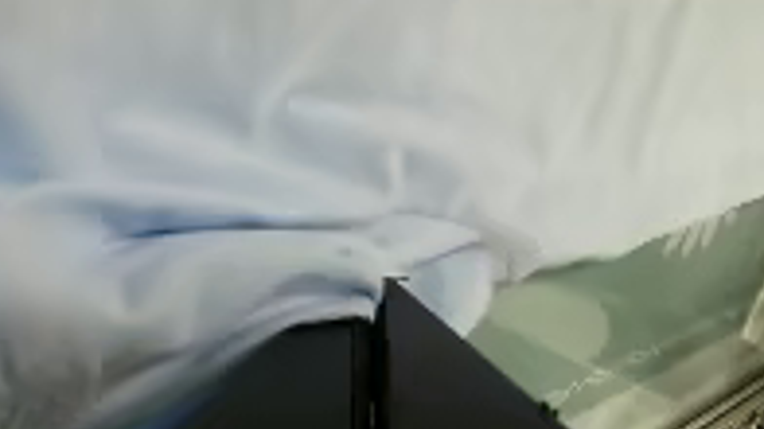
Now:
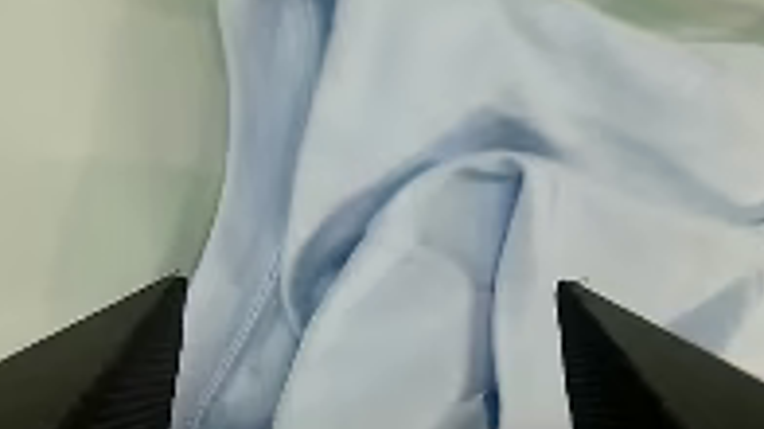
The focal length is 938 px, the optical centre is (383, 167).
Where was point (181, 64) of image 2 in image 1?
out of view
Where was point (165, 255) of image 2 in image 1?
out of view
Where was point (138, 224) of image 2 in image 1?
out of view
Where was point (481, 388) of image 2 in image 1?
out of view
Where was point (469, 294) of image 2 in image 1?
out of view
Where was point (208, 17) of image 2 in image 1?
out of view
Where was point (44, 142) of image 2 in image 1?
out of view
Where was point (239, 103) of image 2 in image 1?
out of view
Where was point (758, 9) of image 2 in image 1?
out of view
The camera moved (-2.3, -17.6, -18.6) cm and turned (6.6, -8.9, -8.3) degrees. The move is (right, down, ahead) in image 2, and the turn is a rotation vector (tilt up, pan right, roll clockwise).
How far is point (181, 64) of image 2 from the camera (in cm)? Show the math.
Same point in image 1: out of view, so can't triangulate
Depth: about 23.3 cm
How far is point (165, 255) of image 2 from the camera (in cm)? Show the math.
Same point in image 1: out of view, so can't triangulate
Depth: about 25.5 cm
